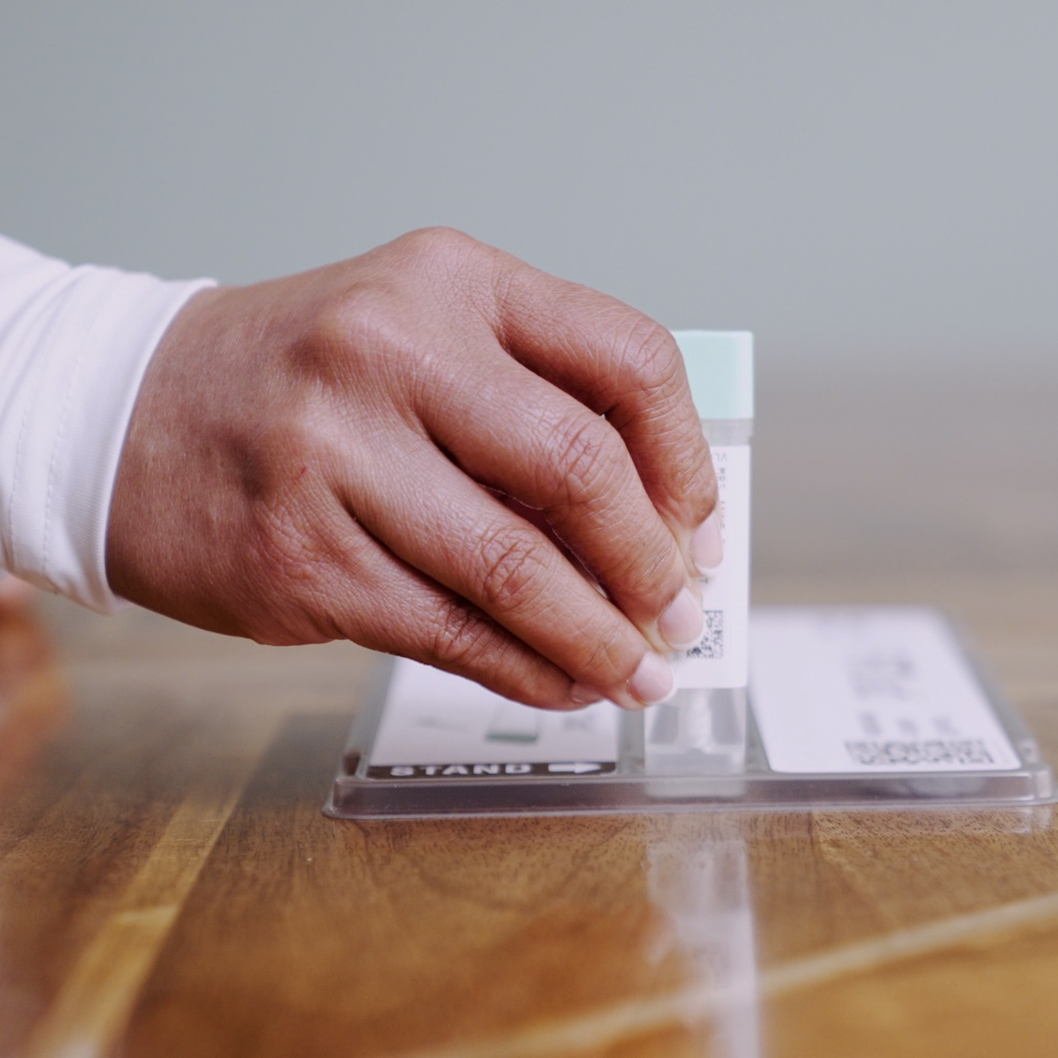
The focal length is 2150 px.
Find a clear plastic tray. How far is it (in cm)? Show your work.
Position in the image: (715, 778)
Edges: (337, 778), (1026, 733)
Size in the image = √((1026 - 337)² + (778 - 733)²) = 690 px
True size ≈ 15.1 cm
Depth = focal length × true size / size in the image = 2150 × 15.1 / 690 = 47.1 cm
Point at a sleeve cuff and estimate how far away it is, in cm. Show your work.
Position in the image: (85, 426)
Edges: (47, 588), (119, 271)
Size in the image = √((119 - 47)² + (588 - 271)²) = 325 px
True size ≈ 6.7 cm
Depth = focal length × true size / size in the image = 2150 × 6.7 / 325 = 44.3 cm
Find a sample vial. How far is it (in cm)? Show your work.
Position in the image: (726, 592)
Edges: (699, 772), (730, 332)
Size in the image = √((730 - 699)² + (772 - 332)²) = 441 px
True size ≈ 9.4 cm
Depth = focal length × true size / size in the image = 2150 × 9.4 / 441 = 45.8 cm
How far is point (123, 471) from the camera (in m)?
0.438
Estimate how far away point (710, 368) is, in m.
0.451
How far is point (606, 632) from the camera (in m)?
0.441
